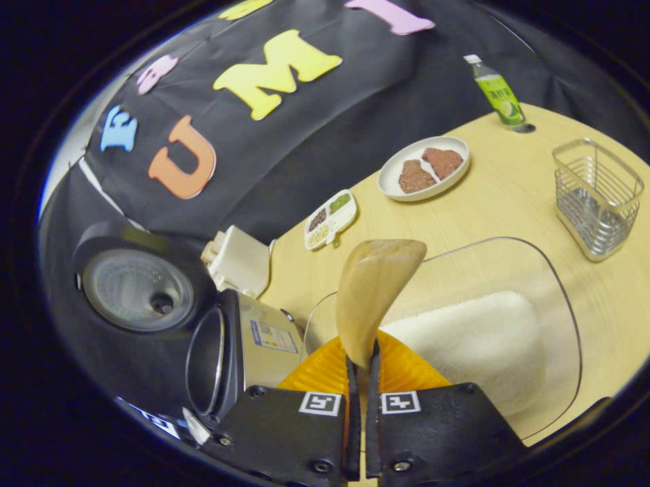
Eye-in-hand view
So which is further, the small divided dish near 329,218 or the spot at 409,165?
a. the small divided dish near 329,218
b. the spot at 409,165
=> a
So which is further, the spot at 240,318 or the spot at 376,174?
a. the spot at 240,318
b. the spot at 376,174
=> b
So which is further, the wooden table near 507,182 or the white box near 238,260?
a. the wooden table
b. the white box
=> b
